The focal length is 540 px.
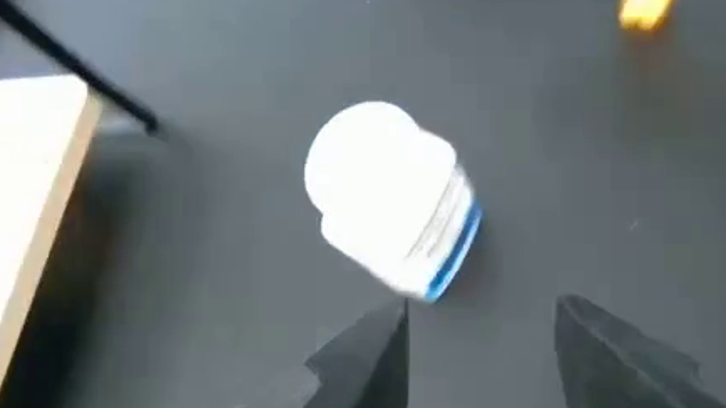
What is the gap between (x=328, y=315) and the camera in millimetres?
251

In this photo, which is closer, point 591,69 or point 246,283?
point 591,69

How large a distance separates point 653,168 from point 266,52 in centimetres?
22.4

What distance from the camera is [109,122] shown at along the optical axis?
35.6 cm

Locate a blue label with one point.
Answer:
[455,253]

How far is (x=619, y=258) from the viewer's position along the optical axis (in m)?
0.211

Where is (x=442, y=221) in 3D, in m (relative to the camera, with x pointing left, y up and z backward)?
(-0.029, -0.007, -0.196)

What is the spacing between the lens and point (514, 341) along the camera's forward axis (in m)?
0.215

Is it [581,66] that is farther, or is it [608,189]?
[581,66]

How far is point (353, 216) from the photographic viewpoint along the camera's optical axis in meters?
0.182

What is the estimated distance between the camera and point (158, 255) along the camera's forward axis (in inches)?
11.94

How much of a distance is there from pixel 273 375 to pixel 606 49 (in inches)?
8.61

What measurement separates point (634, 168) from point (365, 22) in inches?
6.67

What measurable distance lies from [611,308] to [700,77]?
113mm

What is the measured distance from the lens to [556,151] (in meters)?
0.240

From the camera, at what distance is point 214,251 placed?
0.290m

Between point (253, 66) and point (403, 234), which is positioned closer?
point (403, 234)

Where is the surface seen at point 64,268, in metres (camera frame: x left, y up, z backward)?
(0.167, -0.037, -0.325)
